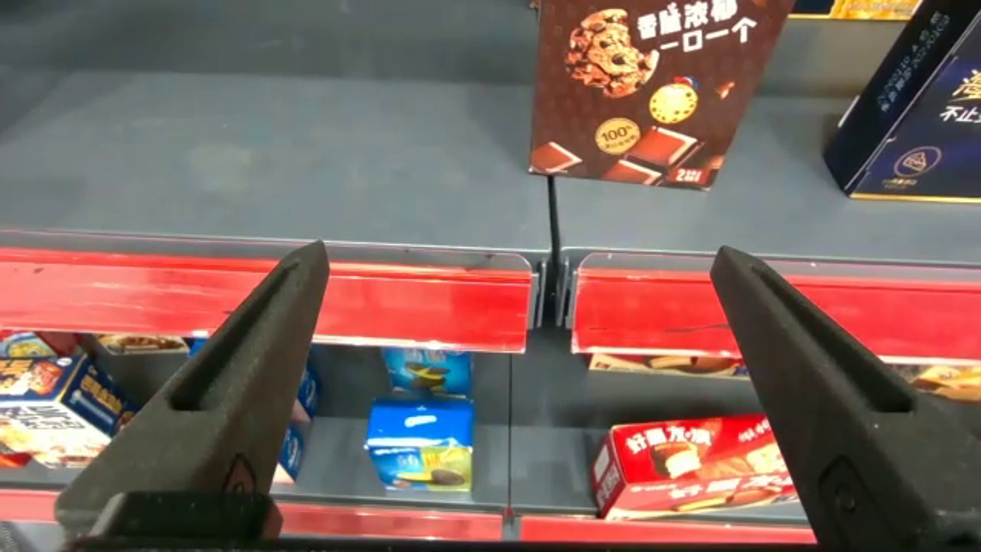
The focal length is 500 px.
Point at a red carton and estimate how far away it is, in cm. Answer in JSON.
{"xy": [685, 466], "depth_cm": 45.3}
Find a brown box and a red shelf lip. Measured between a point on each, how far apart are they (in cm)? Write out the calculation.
Brown box: pixel (652, 63), depth ~ 19.8 cm
Red shelf lip: pixel (445, 307), depth ~ 22.4 cm
Difference across the image ~ 12.9 cm
Depth difference = 22.4 - 19.8 = 2.6 cm
Distance = sqrt(difference across the image**2 + depth difference**2) = sqrt(12.9**2 + 2.6**2) = 13.2 cm
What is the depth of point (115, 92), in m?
0.303
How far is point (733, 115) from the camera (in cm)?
20.9
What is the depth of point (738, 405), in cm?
59.7
